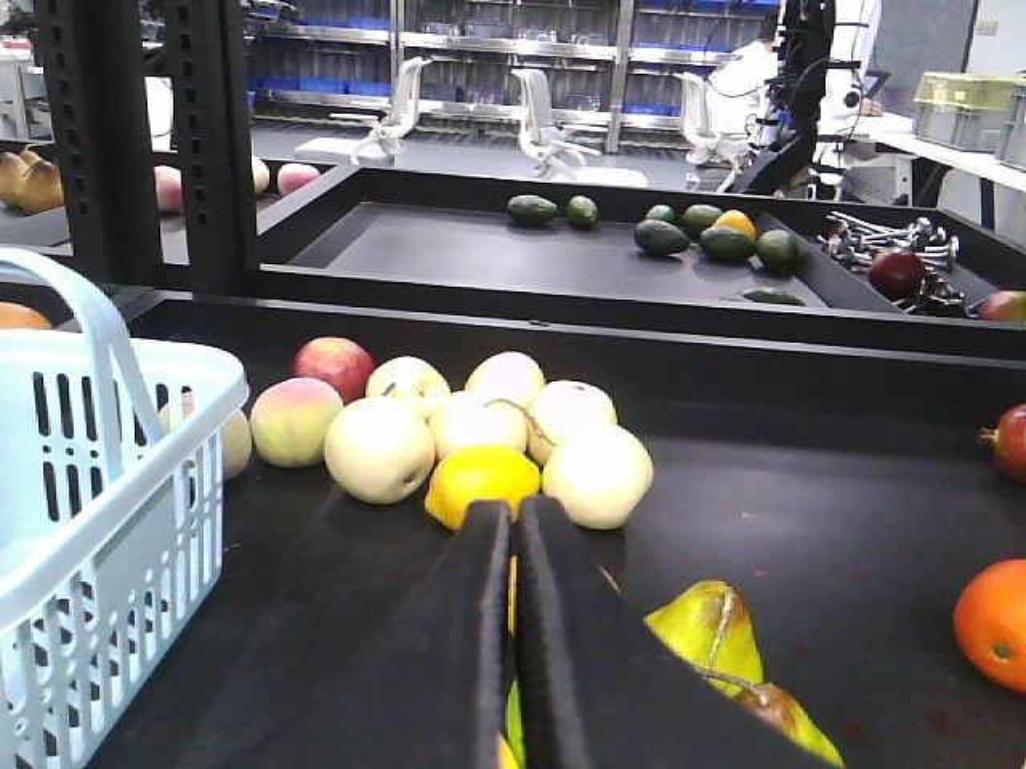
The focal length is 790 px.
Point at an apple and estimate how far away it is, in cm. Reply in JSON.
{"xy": [379, 444], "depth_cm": 60.2}
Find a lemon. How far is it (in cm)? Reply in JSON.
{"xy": [489, 471], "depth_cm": 58.6}
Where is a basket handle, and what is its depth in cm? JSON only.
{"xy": [105, 332], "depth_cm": 34.8}
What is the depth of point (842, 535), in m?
0.631
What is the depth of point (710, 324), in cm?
92.4
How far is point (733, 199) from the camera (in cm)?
158.7
